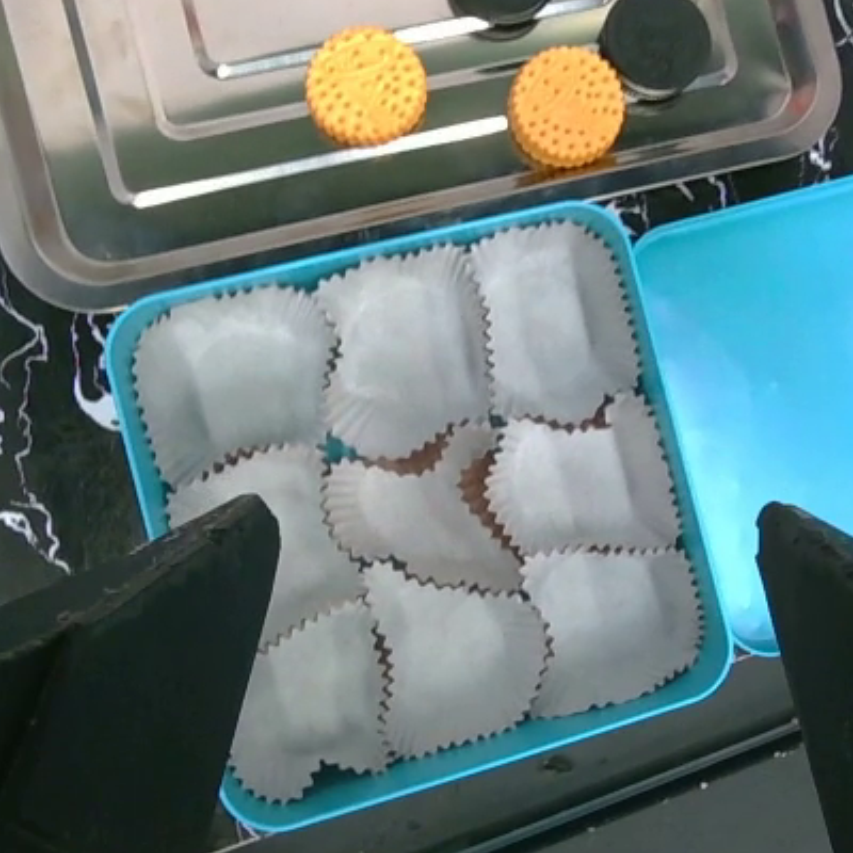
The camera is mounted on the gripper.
Query: Using only one horizontal arrow key, which one, left or right, walks a crosshair from the orange cookie seen at (365, 79) onto the black cookie seen at (653, 37)?
Result: right
Query: Suppose a tracker confused the two and placed the orange cookie seen at (365, 79) at the black cookie seen at (653, 37)'s location. In the image, is its error toward the right or left?
Result: right
